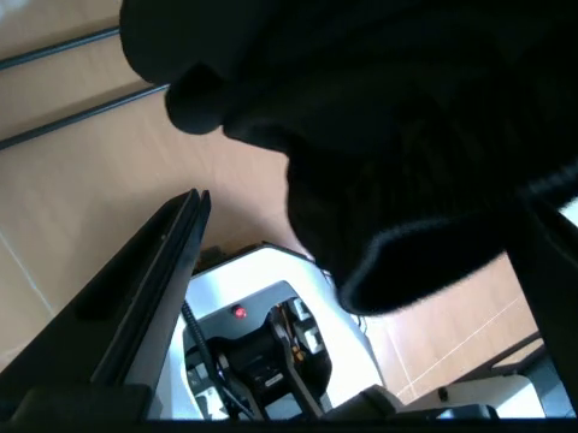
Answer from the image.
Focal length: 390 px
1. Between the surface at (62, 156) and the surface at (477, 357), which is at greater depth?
The surface at (477, 357) is deeper.
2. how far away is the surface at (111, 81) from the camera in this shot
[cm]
It's roughly 105.1 centimeters from the lens.
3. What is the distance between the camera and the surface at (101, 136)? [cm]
105.4 centimeters or so.
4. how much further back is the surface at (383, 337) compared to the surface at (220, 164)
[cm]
It's 22.0 centimeters deeper.
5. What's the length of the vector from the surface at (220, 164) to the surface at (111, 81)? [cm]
roughly 34.6 centimeters
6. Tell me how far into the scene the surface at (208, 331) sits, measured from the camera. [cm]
The surface at (208, 331) sits about 92.8 centimeters away.
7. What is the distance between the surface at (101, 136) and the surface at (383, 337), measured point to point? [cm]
My estimate is 108.8 centimeters.
